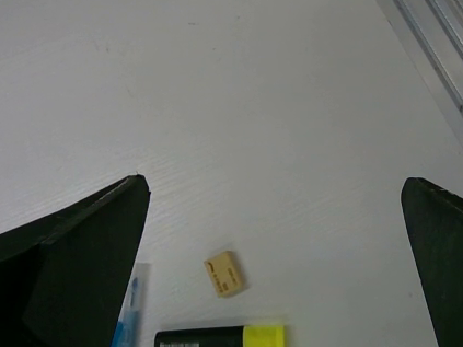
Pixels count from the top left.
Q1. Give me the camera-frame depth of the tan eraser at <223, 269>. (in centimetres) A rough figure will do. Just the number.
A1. 35

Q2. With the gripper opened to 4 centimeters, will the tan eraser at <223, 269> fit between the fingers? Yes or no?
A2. Yes.

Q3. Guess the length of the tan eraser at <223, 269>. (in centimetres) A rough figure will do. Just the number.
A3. 3

